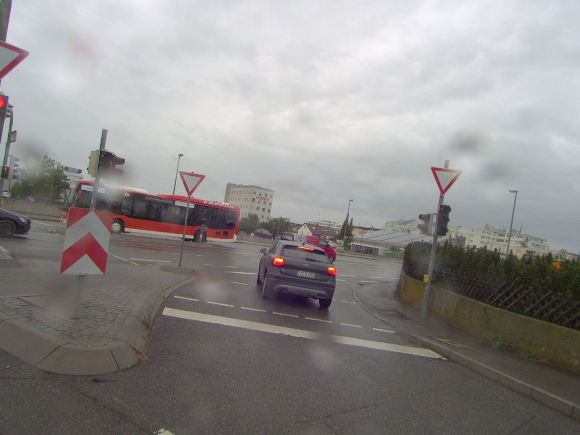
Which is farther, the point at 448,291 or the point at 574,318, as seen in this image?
the point at 448,291

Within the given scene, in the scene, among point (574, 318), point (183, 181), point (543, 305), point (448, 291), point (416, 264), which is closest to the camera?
point (574, 318)

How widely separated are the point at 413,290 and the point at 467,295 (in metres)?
2.74

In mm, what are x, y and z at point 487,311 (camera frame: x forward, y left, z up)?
(7996, -4357, -2008)

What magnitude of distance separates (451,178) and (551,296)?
13.0 ft

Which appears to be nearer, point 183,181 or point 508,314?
point 508,314

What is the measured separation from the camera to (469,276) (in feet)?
29.8

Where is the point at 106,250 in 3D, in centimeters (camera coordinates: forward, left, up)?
(428, 223, -38)

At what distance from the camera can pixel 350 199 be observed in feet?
178

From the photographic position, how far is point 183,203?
83.2 ft

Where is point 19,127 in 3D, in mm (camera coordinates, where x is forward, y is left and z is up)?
(6365, 4898, 1561)

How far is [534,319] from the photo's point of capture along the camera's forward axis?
23.2 feet

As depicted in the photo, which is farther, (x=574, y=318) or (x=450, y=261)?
(x=450, y=261)

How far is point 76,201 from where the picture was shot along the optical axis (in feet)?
68.2

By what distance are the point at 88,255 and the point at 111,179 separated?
4.93 metres

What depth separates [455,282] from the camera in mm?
9693

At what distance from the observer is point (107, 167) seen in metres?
8.04

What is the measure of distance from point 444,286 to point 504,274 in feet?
8.54

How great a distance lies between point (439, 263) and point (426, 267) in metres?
1.07

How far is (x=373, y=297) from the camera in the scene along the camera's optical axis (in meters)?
13.2

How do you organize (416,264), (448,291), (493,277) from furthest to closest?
(416,264) → (448,291) → (493,277)

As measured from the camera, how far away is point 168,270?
1066 cm

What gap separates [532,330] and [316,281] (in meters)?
4.39
